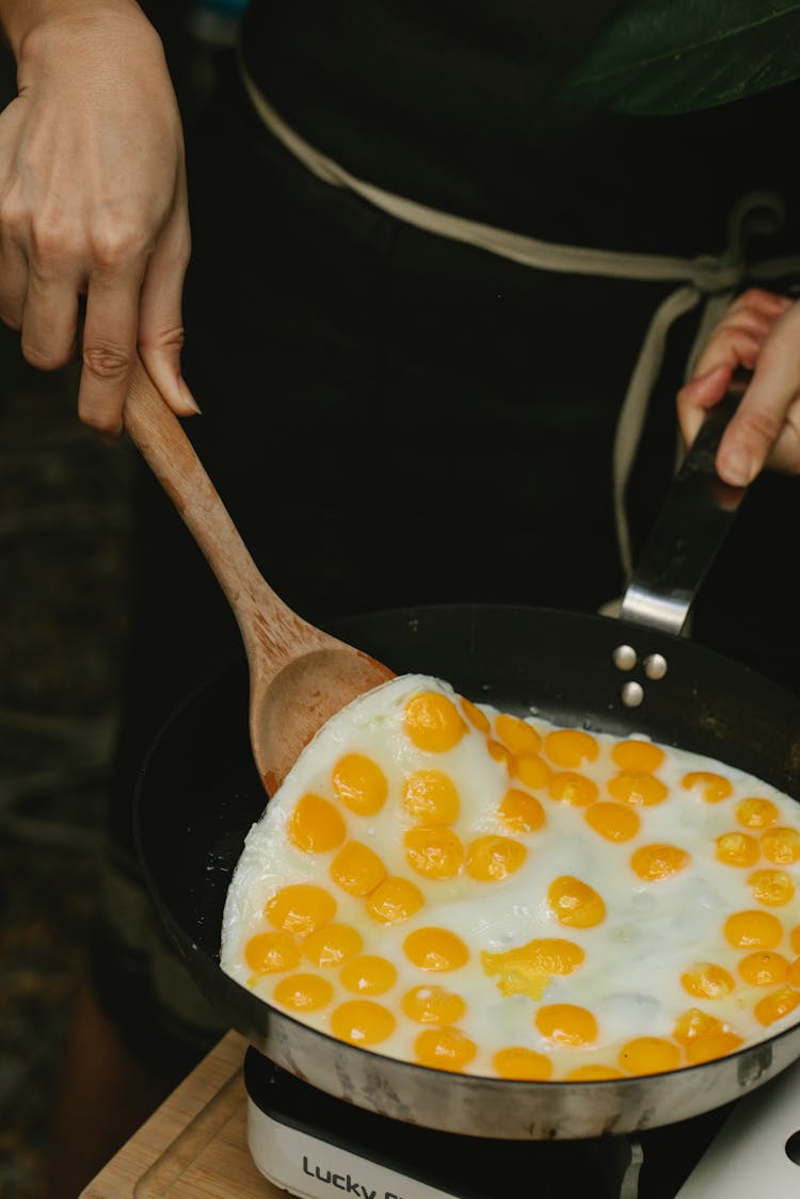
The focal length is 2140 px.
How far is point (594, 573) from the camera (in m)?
1.420
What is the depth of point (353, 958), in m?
1.032
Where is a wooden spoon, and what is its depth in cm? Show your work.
Position in the image: (260, 614)
Edges: (134, 370), (318, 726)
Span in the image = √((318 - 134)² + (726 - 370)²) = 401 px
Physical span ≈ 20.6 cm
Distance from the camera = focal length × physical span / span in the image = 2140 × 20.6 / 401 = 109.9 cm
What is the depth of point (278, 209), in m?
1.373
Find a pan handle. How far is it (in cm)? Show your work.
Position in the image: (686, 528)
Edges: (651, 626), (744, 372)
Span in the image = √((744 - 651)² + (626 - 372)²) = 270 px
Physical span ≈ 14.6 cm
Distance from the camera = focal length × physical span / span in the image = 2140 × 14.6 / 270 = 115.7 cm
